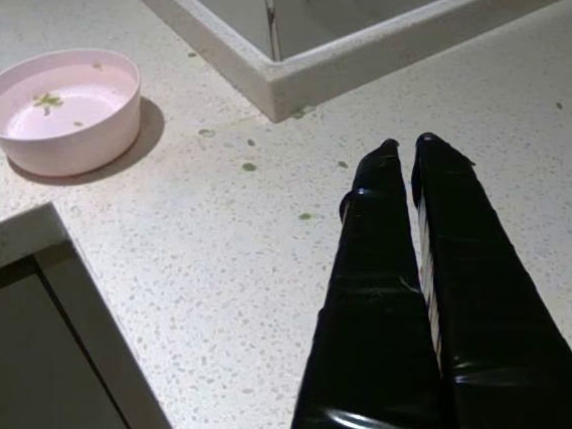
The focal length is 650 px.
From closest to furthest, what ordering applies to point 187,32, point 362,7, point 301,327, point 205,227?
point 301,327, point 205,227, point 362,7, point 187,32

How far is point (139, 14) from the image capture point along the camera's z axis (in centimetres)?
68.7

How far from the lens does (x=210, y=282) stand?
0.42 m

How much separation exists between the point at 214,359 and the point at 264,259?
0.251ft

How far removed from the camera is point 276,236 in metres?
0.44

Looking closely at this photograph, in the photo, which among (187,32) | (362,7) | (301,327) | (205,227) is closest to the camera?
(301,327)

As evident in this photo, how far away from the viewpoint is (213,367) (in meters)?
0.38

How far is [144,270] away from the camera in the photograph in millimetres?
434

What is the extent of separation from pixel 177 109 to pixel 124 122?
7.3cm

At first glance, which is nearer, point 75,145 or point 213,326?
point 213,326

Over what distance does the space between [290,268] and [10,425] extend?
0.36m

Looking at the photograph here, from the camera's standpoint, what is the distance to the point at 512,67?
56.1 cm

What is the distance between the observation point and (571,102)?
516 mm

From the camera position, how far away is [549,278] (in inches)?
15.34

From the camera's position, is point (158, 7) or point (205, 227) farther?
point (158, 7)

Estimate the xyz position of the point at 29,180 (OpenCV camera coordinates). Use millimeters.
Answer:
(-191, -26, 510)

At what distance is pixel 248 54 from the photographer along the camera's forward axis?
1.745 ft

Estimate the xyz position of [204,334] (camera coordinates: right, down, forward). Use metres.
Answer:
(-0.047, 0.071, 0.393)

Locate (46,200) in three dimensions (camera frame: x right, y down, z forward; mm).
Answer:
(-172, -11, 492)

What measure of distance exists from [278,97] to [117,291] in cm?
19.9

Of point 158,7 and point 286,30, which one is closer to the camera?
point 286,30

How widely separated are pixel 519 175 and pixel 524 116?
0.07 meters

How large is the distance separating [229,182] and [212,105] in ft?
0.33
